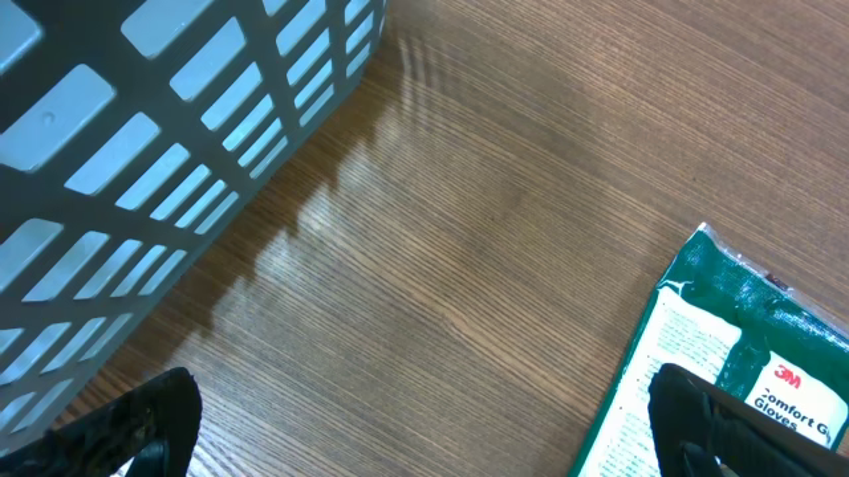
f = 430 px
how far from the green package are the gripper tips right now
In inches, please. Roughly is fine.
=> 10 inches
